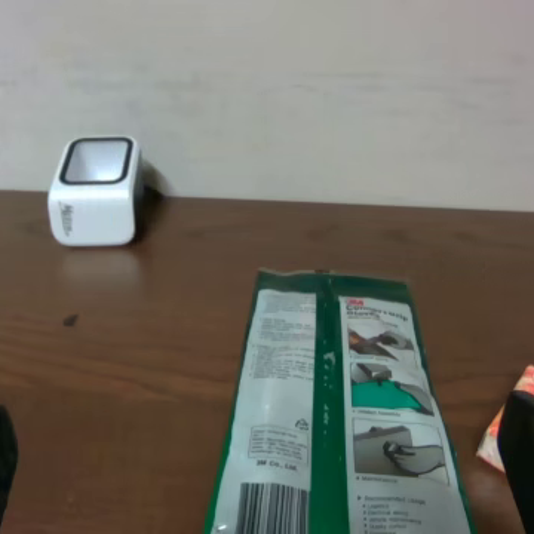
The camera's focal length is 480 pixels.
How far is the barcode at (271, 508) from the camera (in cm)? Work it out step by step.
Real size ≈ 3.5 cm
Opposite edges: (239, 508), (307, 508)
Size in the image = 307 − 239 = 68 px
Depth = focal length × real size / size in the image = 480 × 3.5 / 68 = 24.7 cm
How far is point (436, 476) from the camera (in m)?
0.26
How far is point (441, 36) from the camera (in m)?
0.51
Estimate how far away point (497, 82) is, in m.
0.53
